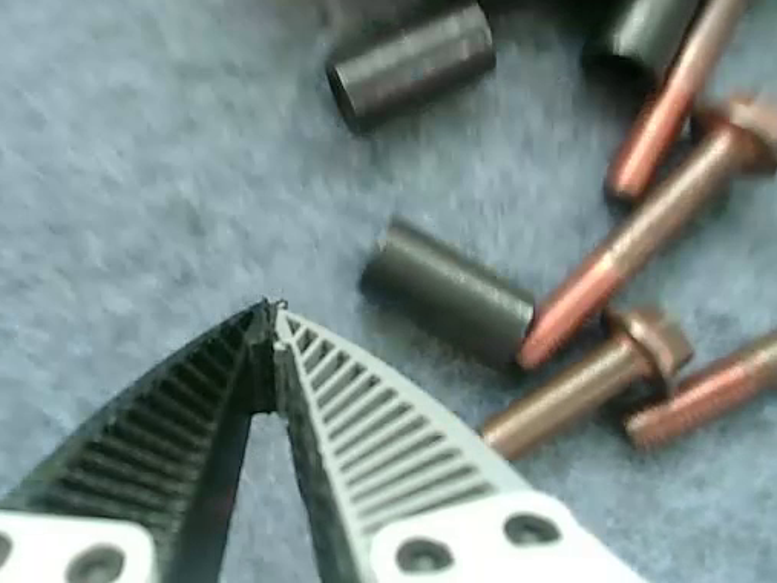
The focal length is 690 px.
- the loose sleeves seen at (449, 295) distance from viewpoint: 14.0 centimetres.
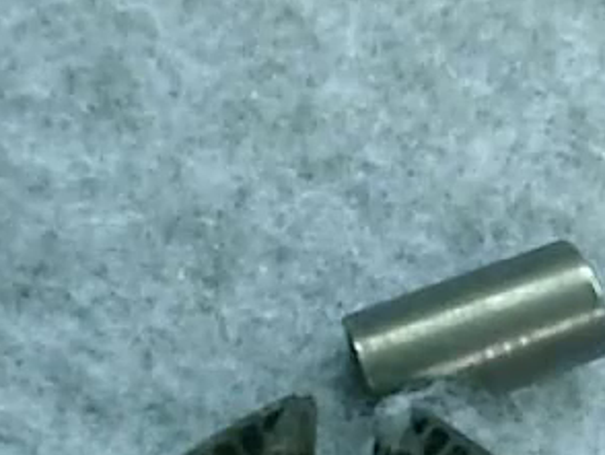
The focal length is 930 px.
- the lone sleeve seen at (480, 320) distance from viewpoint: 12.6 centimetres.
